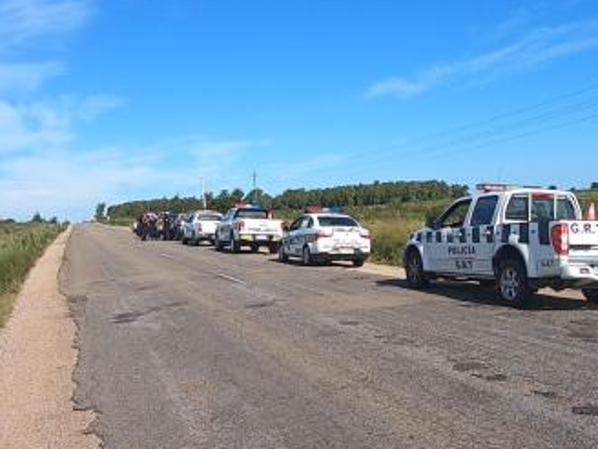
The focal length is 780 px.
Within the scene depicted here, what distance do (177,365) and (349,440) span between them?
361 cm

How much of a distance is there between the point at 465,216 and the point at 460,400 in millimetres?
7792

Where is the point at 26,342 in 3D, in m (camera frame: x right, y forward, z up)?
(-3.82, 11.39, -1.67)

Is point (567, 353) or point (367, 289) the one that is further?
point (367, 289)

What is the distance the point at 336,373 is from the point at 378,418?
171 cm

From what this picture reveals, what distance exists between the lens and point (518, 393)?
20.9 feet

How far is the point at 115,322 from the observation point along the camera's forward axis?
41.8ft

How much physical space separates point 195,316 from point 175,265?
41.3 feet

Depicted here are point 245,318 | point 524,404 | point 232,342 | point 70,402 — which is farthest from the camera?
point 245,318

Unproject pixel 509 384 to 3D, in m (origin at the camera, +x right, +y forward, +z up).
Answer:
(1.87, 6.71, -1.41)

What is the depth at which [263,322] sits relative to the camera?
11.3m

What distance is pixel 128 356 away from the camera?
31.2 feet

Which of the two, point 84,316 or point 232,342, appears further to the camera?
point 84,316

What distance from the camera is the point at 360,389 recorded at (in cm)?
692

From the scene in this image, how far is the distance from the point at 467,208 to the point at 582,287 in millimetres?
2811

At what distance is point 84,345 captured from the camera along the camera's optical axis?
1065 cm

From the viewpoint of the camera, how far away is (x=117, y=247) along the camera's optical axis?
1646 inches

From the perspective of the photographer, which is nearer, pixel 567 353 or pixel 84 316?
pixel 567 353

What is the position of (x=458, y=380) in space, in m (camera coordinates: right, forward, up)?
(1.47, 7.00, -1.43)

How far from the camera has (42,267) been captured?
2961cm

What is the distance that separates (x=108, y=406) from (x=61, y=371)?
208cm

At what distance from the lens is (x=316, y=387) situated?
7117mm

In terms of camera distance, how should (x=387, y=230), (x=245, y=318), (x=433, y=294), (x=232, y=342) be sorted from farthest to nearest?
(x=387, y=230) > (x=433, y=294) > (x=245, y=318) > (x=232, y=342)
